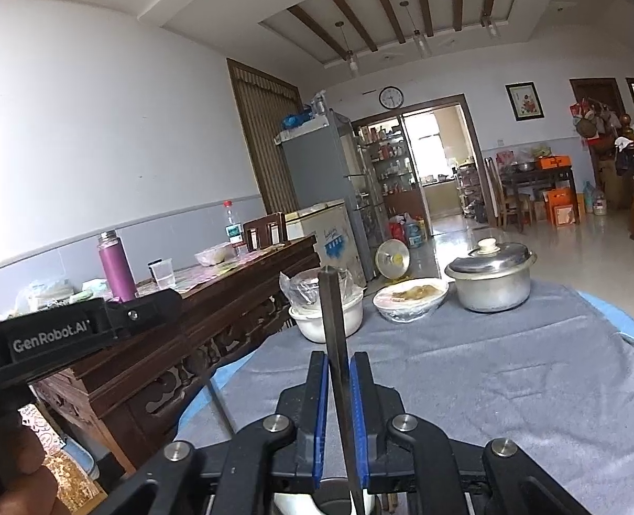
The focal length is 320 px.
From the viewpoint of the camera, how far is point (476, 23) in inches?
115.83

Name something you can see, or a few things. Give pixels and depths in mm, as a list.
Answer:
- long flat metal utensil [335, 326]: 112 mm
- white spoon [313, 514]: 183 mm

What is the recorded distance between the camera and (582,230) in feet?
8.905

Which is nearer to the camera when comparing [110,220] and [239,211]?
[110,220]

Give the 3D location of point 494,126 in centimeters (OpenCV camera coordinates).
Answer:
(254.0, -195.3, 390.3)

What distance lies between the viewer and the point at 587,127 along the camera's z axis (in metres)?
3.192

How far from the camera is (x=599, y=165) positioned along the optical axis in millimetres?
3226

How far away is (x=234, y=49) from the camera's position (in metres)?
2.691

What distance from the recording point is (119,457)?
45.4 centimetres

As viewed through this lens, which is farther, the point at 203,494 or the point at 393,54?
the point at 393,54

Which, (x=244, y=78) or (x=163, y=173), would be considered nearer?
(x=163, y=173)

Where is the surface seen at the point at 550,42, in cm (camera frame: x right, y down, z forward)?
(342.1, -334.3, 306.1)

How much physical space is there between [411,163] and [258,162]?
8.737 ft

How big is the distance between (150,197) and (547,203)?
435.7 centimetres

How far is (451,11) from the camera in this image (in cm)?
267.3

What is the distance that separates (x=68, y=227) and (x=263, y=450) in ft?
5.465

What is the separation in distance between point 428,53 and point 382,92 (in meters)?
1.743

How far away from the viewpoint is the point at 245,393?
57.9 cm
